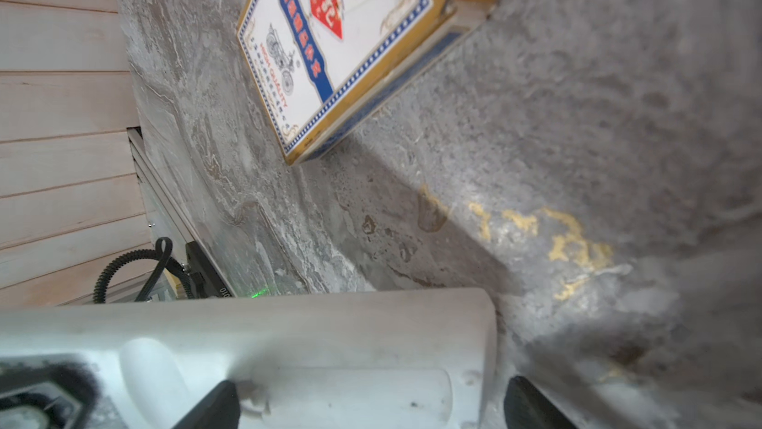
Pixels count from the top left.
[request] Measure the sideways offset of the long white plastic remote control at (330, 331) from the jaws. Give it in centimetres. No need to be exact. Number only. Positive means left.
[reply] 1
